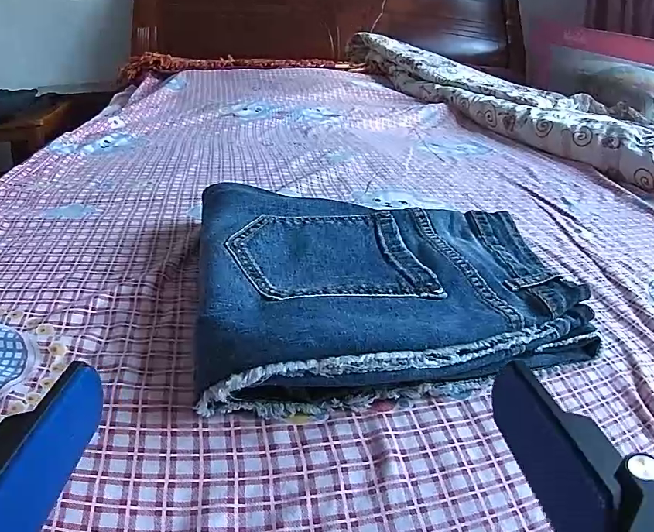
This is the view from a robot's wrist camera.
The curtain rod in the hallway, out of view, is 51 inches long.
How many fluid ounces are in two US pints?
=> Two US pints contain 32 US fluid ounces.
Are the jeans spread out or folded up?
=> The jeans are folded up into a compact bundle.
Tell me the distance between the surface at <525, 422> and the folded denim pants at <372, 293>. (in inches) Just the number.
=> 8.0
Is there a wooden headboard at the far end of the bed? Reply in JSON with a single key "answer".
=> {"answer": "yes"}
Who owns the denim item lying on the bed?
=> The photo can't tell me who owns it.
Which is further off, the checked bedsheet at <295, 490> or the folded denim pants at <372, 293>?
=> folded denim pants
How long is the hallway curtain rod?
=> The hallway curtain rod is 51 inches long.
